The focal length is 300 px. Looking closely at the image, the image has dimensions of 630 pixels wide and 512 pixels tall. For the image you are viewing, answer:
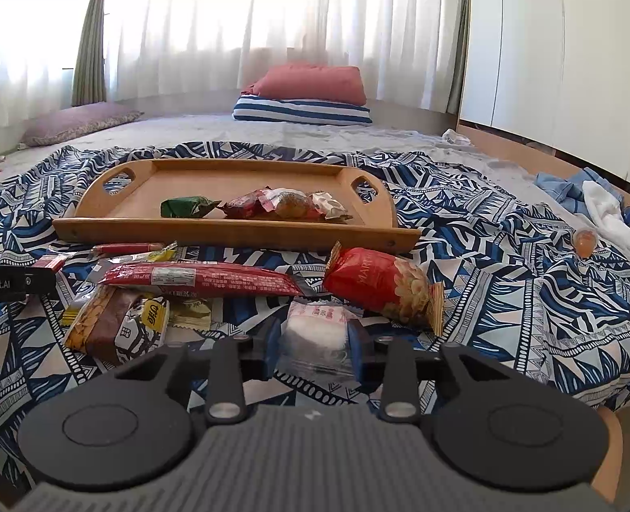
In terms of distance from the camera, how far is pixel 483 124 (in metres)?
1.207

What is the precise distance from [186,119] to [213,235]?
1.271 meters

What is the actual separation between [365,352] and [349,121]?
4.460 ft

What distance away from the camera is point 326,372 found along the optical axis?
0.127 meters

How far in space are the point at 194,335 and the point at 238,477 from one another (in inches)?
5.49

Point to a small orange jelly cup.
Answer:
[585,242]

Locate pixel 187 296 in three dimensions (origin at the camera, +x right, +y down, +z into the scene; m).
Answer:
(-0.080, 0.026, 0.177)

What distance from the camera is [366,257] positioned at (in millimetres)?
193

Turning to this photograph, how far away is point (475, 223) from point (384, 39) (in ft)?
5.227

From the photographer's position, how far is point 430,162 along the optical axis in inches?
27.06

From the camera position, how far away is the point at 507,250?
29.0cm

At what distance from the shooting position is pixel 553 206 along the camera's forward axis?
0.500 meters

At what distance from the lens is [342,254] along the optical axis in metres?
0.216

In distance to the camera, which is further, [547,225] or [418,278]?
[547,225]

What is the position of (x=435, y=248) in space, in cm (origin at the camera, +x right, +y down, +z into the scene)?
(11.4, -0.6, 27.2)

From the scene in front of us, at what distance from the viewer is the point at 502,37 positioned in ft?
2.952

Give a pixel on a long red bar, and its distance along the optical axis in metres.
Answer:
(197, 279), 0.176 metres

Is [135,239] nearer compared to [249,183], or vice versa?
[135,239]

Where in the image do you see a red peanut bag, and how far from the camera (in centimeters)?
[382, 285], 18.1 centimeters

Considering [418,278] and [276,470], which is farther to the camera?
[418,278]
